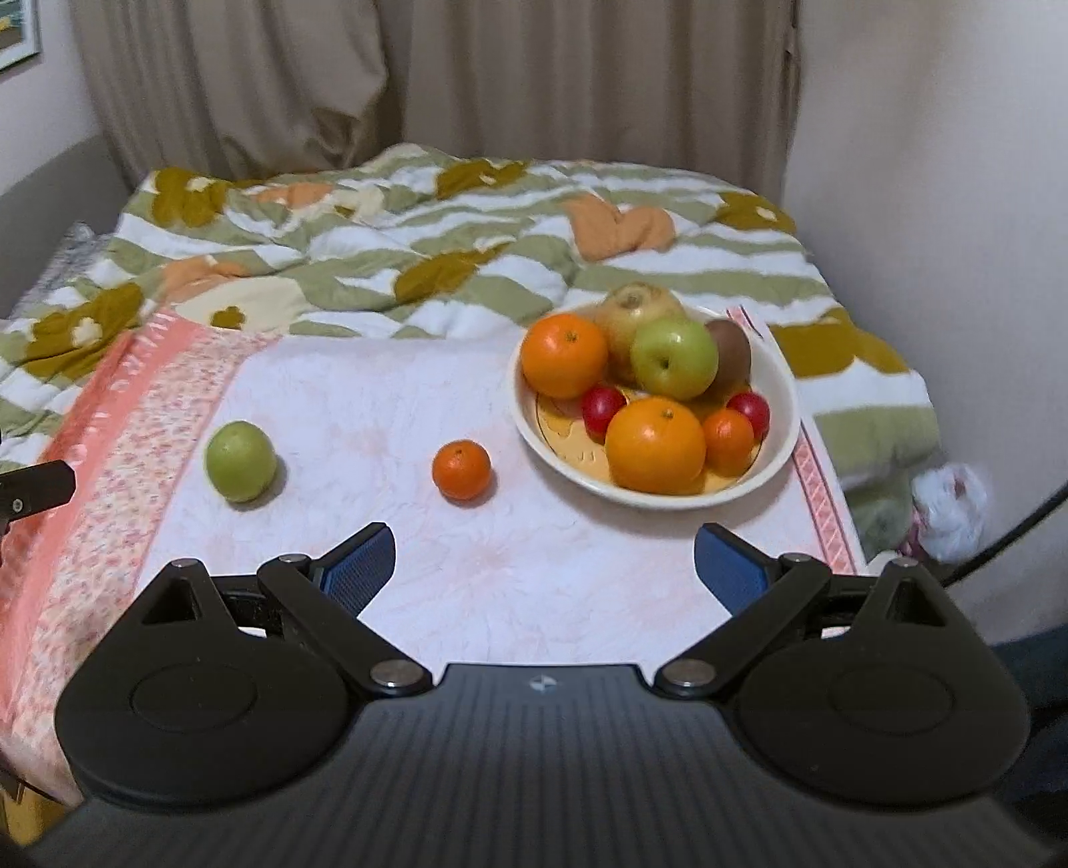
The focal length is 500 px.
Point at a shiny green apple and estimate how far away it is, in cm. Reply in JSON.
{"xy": [673, 350], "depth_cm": 28.5}
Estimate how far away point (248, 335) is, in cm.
47.1
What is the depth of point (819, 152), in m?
0.964
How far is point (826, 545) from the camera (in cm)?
26.7
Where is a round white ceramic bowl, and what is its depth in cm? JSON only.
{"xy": [773, 381], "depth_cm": 33.8}
